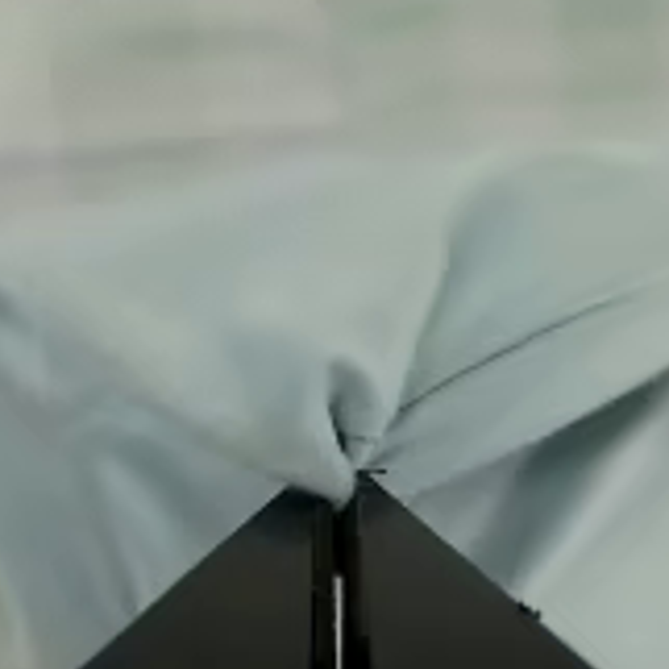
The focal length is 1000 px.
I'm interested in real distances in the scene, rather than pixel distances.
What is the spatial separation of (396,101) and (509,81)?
1.58 inches

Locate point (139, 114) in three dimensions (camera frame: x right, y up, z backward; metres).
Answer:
(-0.052, 0.058, -0.266)

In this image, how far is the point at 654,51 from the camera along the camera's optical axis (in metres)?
0.334

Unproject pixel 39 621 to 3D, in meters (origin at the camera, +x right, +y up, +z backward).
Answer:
(-0.080, -0.078, -0.270)

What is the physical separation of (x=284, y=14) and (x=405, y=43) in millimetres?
38

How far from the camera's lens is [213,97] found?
27.4cm

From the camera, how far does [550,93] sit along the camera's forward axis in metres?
0.318

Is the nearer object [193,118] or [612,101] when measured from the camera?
[193,118]

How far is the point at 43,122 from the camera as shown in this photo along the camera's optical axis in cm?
25.7

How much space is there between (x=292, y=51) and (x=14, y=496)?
144 mm

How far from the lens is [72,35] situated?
10.15 inches

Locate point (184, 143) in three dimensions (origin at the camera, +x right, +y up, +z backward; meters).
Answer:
(-0.040, 0.052, -0.272)

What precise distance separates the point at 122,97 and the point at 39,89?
2.1 cm

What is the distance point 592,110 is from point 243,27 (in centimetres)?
12.0

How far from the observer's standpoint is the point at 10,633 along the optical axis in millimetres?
268

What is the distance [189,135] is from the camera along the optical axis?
27.2 cm

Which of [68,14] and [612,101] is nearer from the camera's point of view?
[68,14]

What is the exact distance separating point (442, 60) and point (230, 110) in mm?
69

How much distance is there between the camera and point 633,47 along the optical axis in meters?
0.330

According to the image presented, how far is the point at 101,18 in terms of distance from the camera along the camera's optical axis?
261 millimetres
